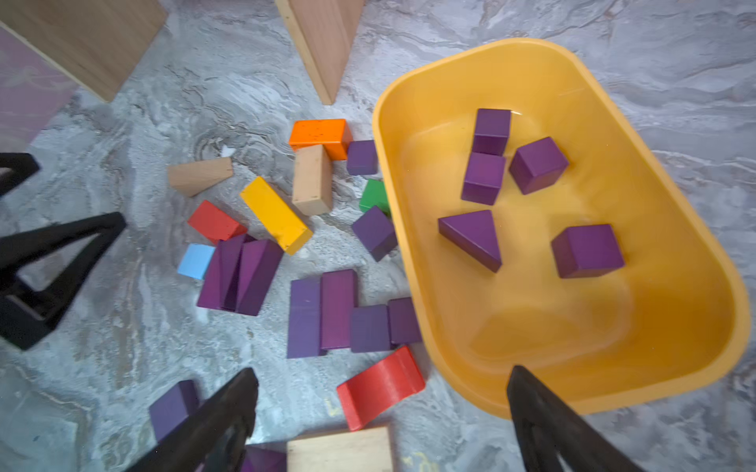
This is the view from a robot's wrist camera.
In Hebrew reading order, which of the tan wooden block at 311,195 or the purple brick at 586,248 would be read first?
1. the tan wooden block
2. the purple brick
Answer:
2
If the wrist rolled 180 degrees so the camera is upside down, would the red block at 376,389 show up to the right or left of the purple brick at 586,248?
1. right
2. left
Answer:
1
If I slice the image with a vertical cut through the gripper, which piece, right or left, would not contain the blue block at 198,256?
1. right
2. left
Answer:
1
After rotating the image a quarter turn to the left, would the blue block at 198,256 sit below or above the red block at 376,389?
1. below
2. above
Answer:
1
